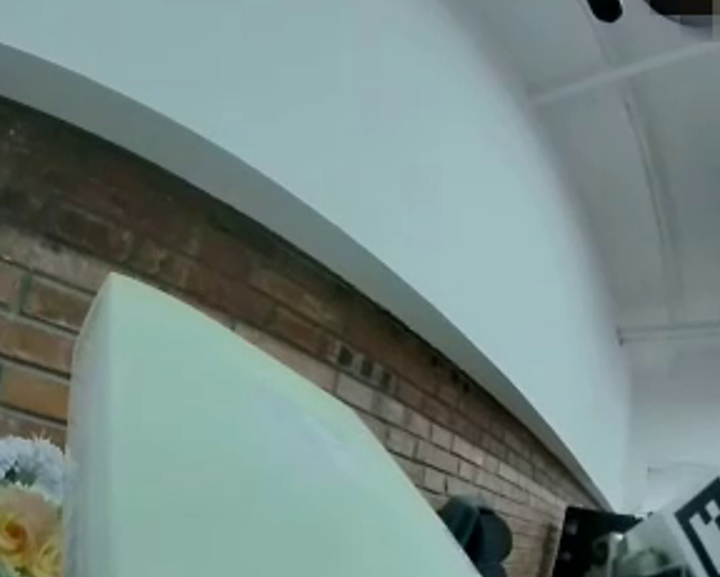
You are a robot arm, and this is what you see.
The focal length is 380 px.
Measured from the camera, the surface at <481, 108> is 43.5 inches away.
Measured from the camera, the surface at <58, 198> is 16.0 inches away.
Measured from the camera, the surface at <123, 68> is 14.4 inches away.
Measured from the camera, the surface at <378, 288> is 28.1 inches away.
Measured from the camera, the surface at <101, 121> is 15.7 inches away.
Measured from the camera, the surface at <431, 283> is 28.5 inches away.
